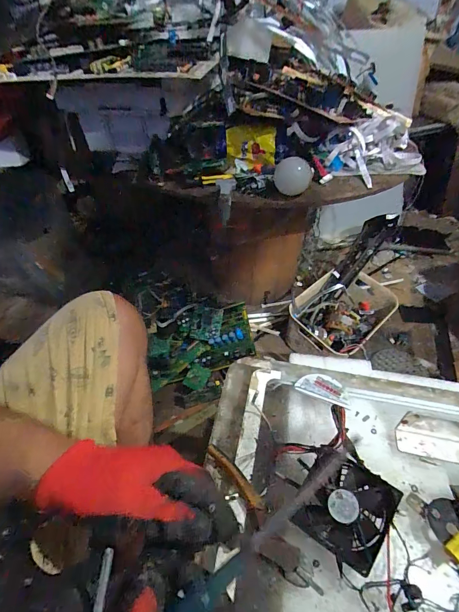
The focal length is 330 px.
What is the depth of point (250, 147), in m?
0.66
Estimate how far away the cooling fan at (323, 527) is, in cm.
37.2
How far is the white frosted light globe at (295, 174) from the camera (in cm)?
61.6
